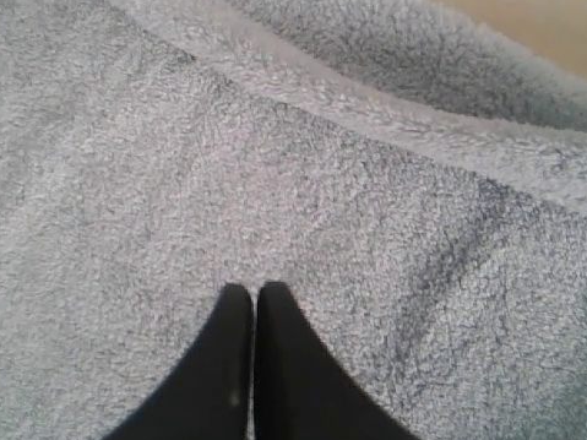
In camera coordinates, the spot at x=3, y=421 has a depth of 18.1 centimeters.
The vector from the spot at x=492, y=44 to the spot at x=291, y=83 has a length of 5.6 centimeters.
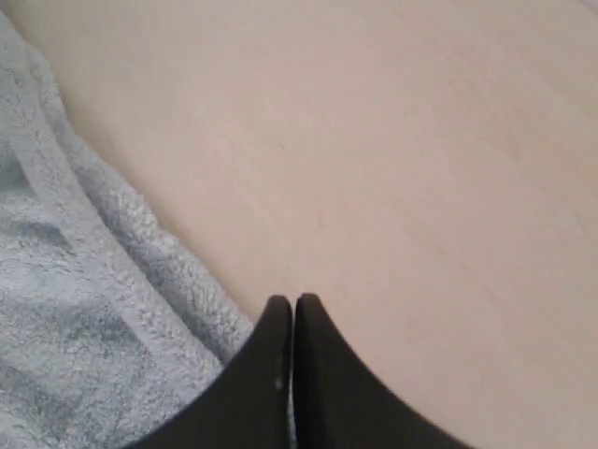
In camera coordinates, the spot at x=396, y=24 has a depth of 23.4 centimeters.
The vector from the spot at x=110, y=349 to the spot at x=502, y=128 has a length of 18.7 centimeters.
